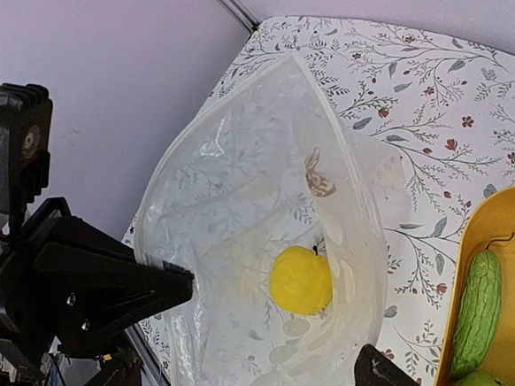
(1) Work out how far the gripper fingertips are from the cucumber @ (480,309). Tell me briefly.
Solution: It's 24cm.
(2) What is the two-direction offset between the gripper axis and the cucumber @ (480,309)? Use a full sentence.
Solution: It's 21cm to the right and 8cm down in the gripper's frame.
